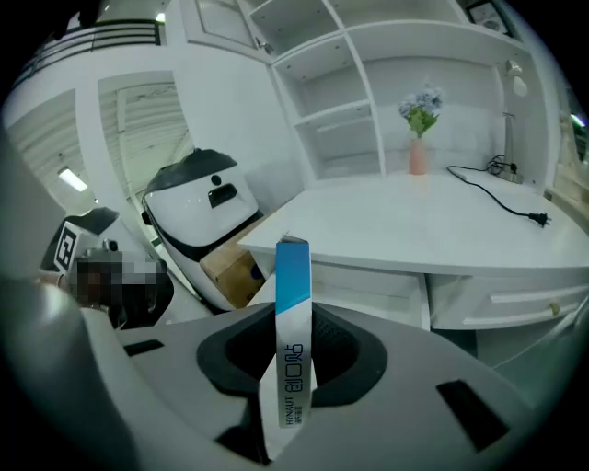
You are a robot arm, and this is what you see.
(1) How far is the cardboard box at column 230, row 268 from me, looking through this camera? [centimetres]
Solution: 37.8 cm
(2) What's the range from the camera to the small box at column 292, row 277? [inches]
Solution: 3.8 in
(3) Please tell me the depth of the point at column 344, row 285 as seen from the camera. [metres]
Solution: 0.340 m
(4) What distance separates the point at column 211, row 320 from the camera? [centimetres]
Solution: 6.7 cm
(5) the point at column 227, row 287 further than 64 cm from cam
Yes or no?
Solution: No
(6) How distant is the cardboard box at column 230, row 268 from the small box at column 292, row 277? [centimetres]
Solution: 34.3 cm
